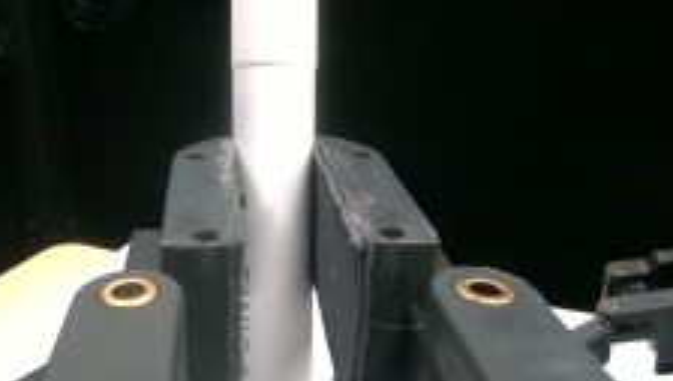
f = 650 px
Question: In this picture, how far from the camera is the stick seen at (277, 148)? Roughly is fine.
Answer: 0.09 m

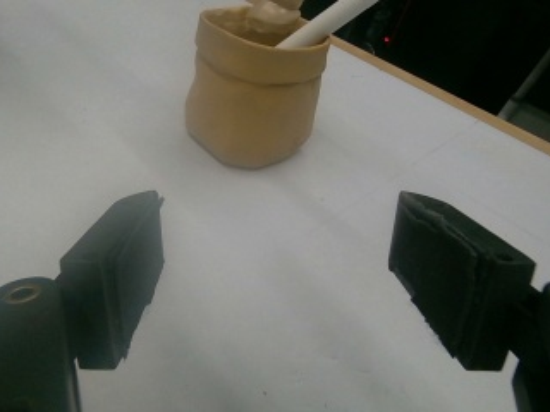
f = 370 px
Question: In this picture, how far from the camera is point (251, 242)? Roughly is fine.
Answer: 0.19 m

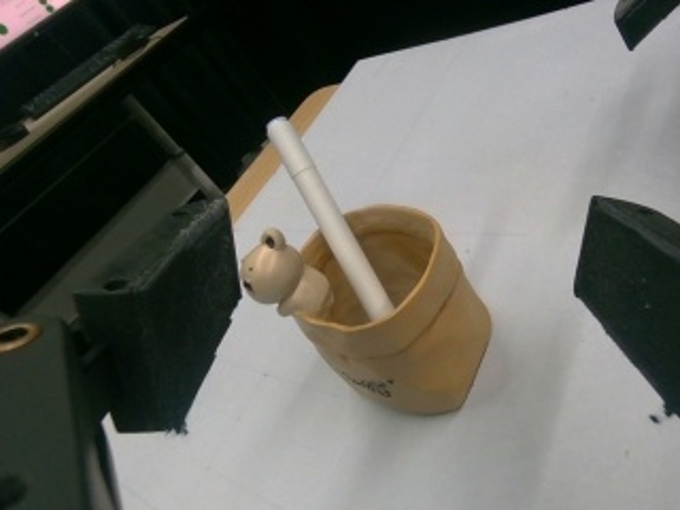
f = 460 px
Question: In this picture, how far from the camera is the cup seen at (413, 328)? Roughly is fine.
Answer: 0.17 m

